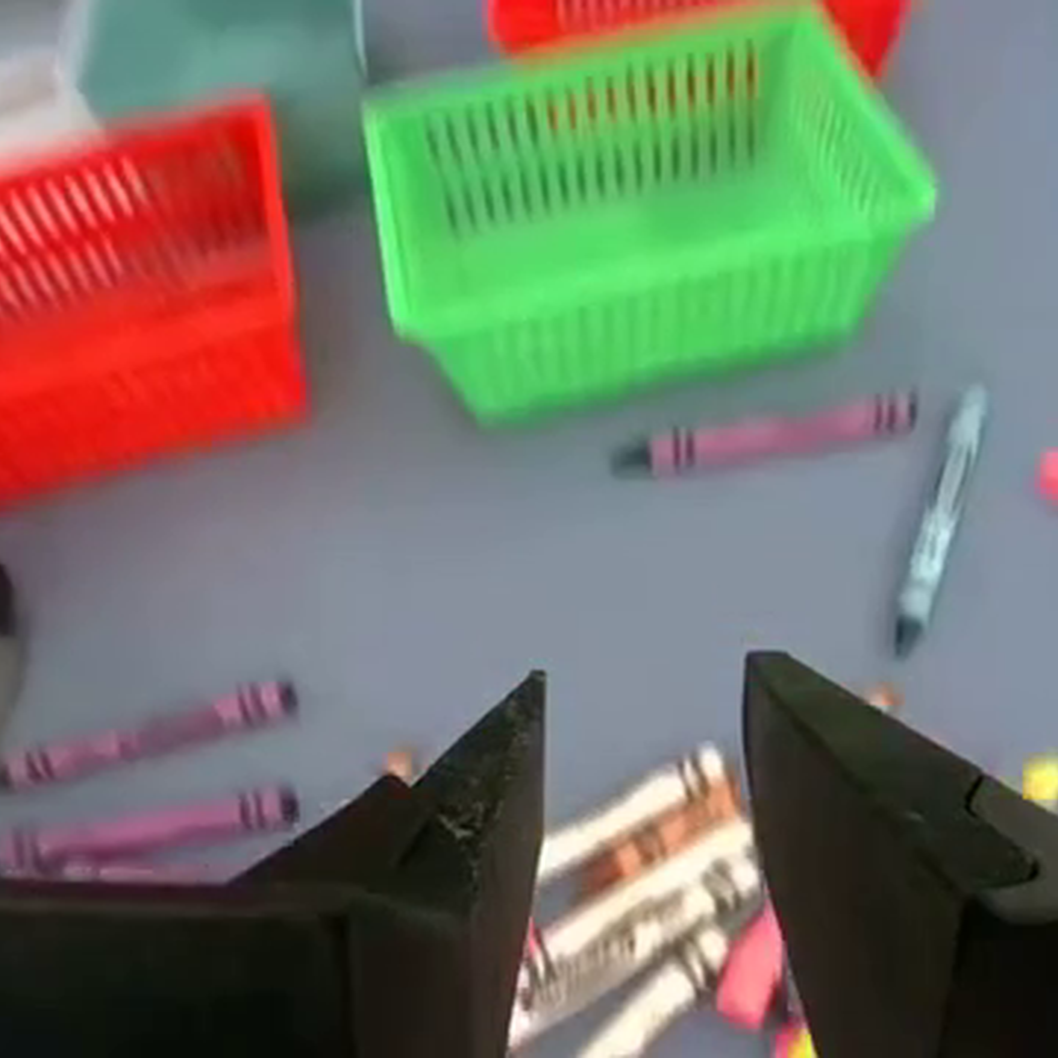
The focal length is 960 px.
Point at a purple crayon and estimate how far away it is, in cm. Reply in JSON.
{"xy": [677, 454], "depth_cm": 28.5}
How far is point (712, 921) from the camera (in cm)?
21.5
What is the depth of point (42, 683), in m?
0.278
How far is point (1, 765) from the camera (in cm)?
26.5
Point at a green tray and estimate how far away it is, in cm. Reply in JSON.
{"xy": [656, 192], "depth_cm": 35.0}
